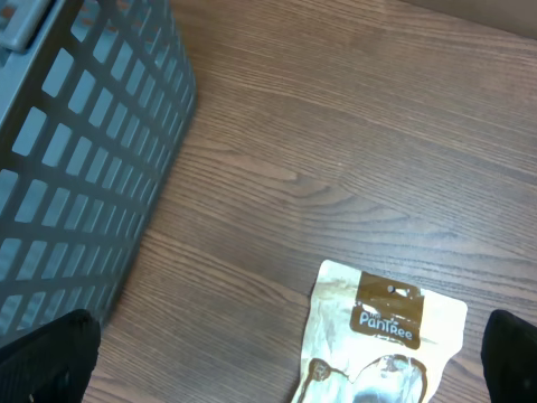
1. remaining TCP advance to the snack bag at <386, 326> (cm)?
20.0 centimetres
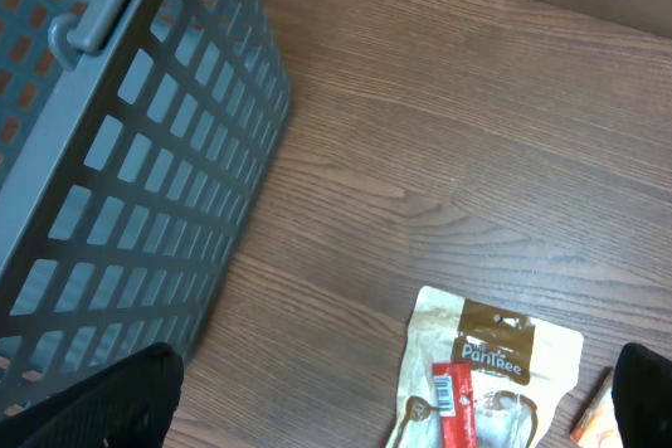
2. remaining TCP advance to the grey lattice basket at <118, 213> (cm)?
12.5 centimetres
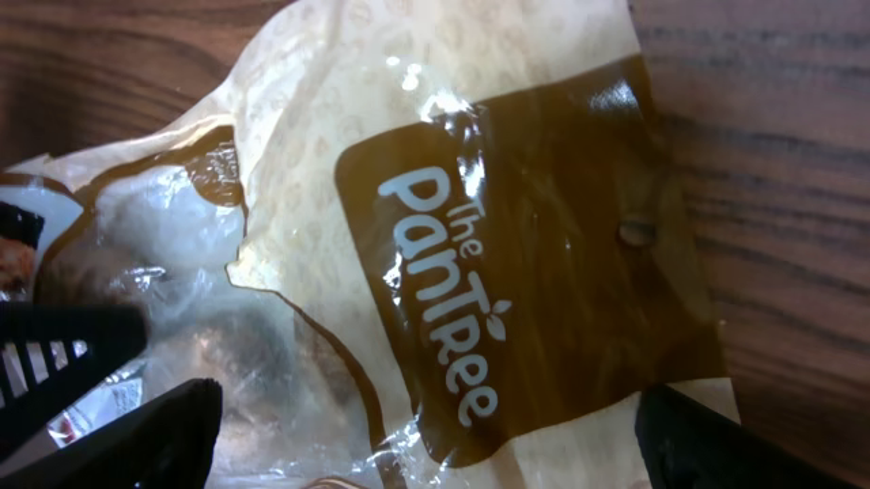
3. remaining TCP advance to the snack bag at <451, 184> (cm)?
2.3 centimetres
